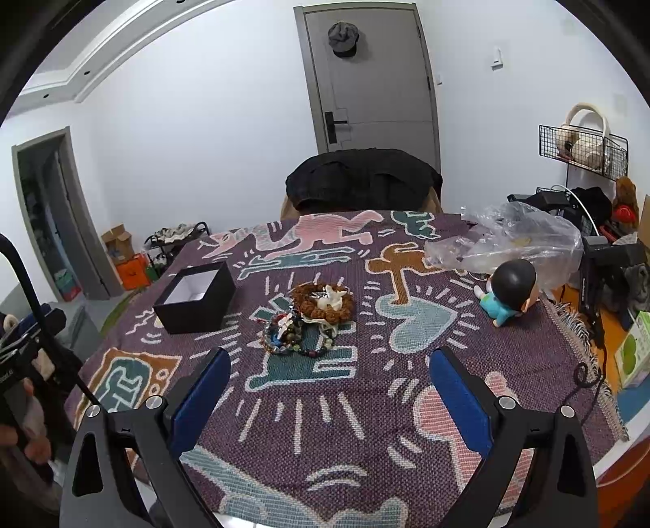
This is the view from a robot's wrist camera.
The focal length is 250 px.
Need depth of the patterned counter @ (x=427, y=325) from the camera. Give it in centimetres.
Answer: Approximately 29.7 centimetres.
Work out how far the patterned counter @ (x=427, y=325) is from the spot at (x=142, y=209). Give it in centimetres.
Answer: 250.4 centimetres
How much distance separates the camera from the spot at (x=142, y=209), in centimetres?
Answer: Roughly 180.3 centimetres from the viewpoint.
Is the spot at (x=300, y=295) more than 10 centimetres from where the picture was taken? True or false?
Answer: True
